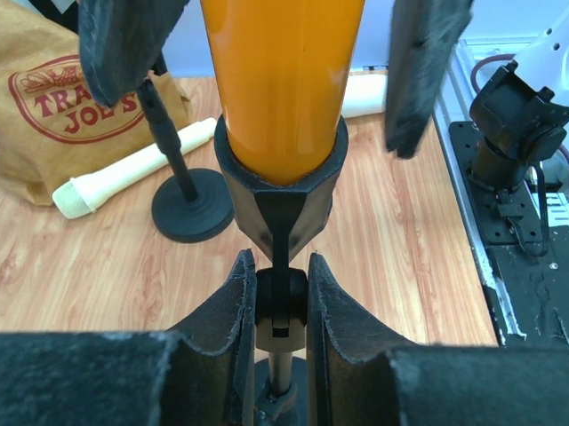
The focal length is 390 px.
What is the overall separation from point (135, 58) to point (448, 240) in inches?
17.00

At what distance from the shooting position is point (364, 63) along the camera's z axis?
705mm

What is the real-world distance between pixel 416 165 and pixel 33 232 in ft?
1.67

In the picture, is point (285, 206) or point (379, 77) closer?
point (285, 206)

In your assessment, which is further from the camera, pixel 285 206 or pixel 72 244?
pixel 72 244

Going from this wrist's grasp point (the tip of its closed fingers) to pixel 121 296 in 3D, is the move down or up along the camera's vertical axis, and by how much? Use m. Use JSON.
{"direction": "down", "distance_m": 0.076}

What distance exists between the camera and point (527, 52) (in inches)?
14.38

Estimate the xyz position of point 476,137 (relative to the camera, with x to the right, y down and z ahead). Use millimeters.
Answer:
(266, -105, 526)

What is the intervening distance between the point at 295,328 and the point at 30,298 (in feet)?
1.41

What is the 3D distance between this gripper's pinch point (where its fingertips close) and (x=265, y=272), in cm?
2.5

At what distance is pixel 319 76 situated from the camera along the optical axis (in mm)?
84

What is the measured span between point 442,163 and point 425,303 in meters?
0.20

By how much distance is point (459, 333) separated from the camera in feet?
1.27

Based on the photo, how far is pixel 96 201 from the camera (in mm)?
481

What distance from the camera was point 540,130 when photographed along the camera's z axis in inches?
14.72

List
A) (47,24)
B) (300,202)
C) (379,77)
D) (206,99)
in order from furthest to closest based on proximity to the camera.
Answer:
(206,99) → (379,77) → (47,24) → (300,202)

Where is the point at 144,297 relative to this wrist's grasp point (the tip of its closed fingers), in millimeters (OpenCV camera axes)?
(-157, 77, 282)

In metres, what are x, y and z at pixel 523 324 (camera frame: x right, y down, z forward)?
(0.244, 0.114, 0.386)

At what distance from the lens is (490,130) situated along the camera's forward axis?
15.95 inches

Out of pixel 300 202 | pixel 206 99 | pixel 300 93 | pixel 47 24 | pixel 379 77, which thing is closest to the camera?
pixel 300 93

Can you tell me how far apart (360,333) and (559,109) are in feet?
1.29

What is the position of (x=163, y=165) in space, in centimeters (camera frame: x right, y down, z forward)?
(-16.6, -6.5, 53.0)

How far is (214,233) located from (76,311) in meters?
0.17

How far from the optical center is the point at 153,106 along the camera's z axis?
355 millimetres

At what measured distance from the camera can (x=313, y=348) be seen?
0.09 m

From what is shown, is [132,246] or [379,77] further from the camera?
[379,77]

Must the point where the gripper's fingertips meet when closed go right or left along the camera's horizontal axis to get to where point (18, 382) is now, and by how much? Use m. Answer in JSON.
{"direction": "left", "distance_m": 0.022}
